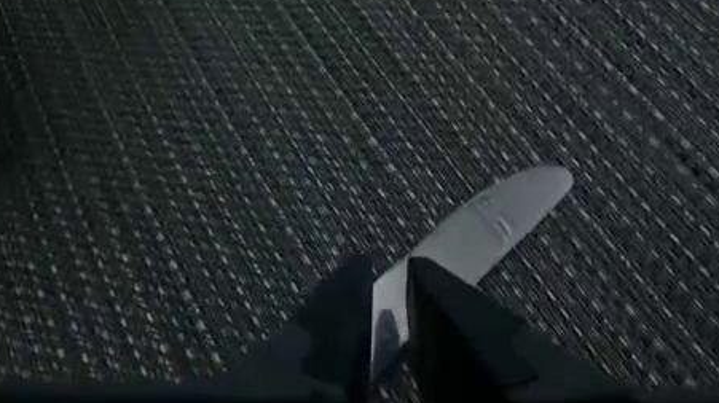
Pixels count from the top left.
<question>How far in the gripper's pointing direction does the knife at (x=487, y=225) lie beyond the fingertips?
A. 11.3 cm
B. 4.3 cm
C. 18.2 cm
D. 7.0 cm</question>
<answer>B</answer>
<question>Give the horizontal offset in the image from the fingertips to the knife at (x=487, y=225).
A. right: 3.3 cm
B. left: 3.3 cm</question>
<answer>A</answer>
